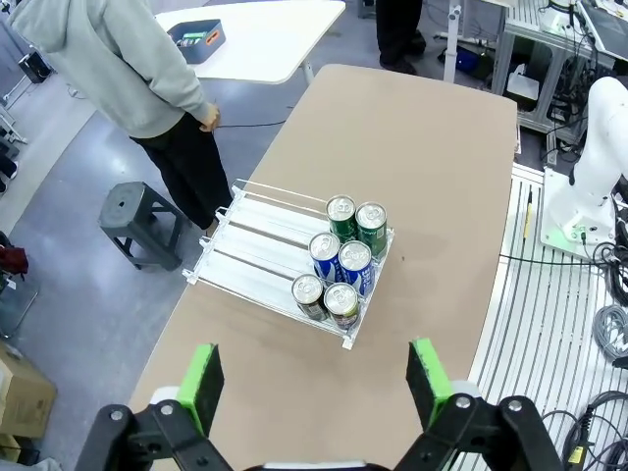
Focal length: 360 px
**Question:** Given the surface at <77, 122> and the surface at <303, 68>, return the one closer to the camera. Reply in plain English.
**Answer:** Comparing the surface at <77, 122> with the surface at <303, 68>, the nearer to the camera is the surface at <303, 68>.

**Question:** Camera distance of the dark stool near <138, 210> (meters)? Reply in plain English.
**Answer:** The camera is separated from the dark stool near <138, 210> by 1.51 m.

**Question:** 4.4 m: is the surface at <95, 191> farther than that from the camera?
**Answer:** No.

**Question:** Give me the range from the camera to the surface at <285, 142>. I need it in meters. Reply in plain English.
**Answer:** Looking through the camera, the surface at <285, 142> is about 0.87 m away.

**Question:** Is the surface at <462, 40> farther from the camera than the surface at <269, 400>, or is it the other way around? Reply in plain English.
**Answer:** Of the surface at <462, 40> and the surface at <269, 400>, the one farther from the camera is the surface at <462, 40>.

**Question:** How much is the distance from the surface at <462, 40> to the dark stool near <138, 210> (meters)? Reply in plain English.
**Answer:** The distance of the surface at <462, 40> from the dark stool near <138, 210> is about 2.59 m.

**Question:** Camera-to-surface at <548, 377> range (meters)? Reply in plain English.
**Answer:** In camera coordinates, the surface at <548, 377> has a depth of 0.63 m.

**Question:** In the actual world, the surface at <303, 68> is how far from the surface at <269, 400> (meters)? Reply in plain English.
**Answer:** The estimated distance from the surface at <269, 400> to the surface at <303, 68> is 1.13 m.

